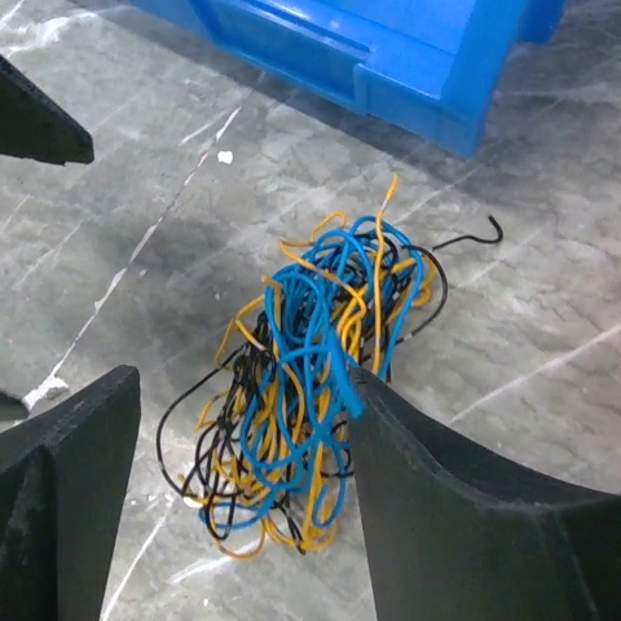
**how much left or right till im lined up with the blue bin @ (401, 58)**
right 4.7cm

**find the forward offset of the blue bin @ (401, 58) from the fingertips along the gripper's pointing direction**
8.3cm

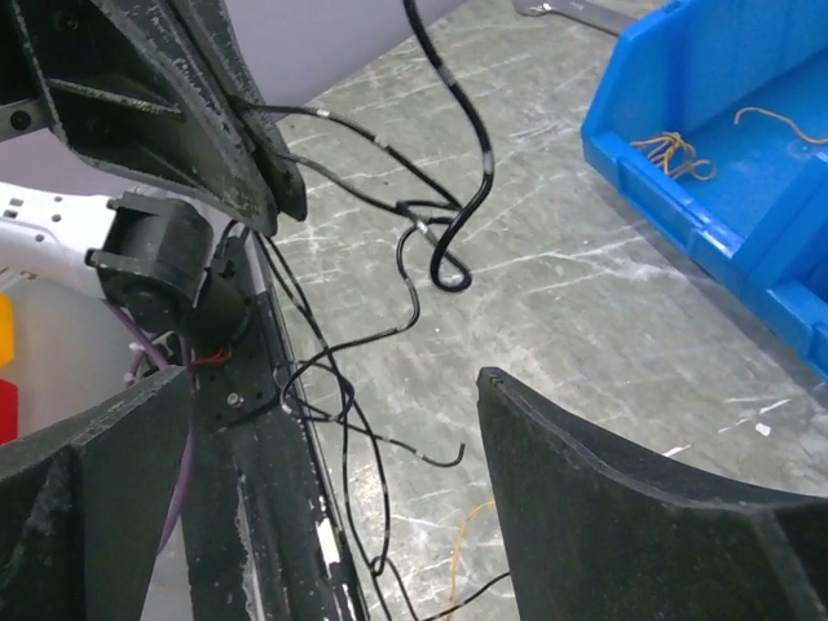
**how much left or right till im lined up with the blue bin @ (783, 225)**
right 21.9cm

**find the forward offset of the blue bin @ (783, 225) from the fingertips along the gripper's pointing direction**
12.8cm

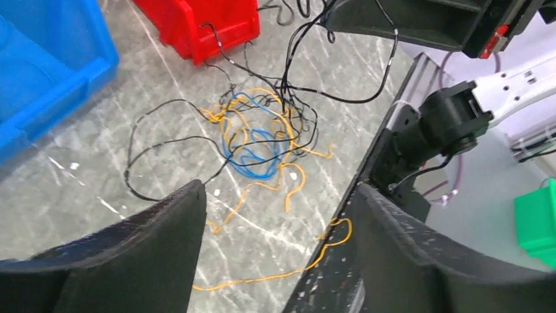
**how much left or right till im lined up with the blue bin @ (26, 54)**
left 27.1cm

**find the forward offset of the blue bin @ (26, 54) from the fingertips along the gripper's pointing direction**
22.4cm

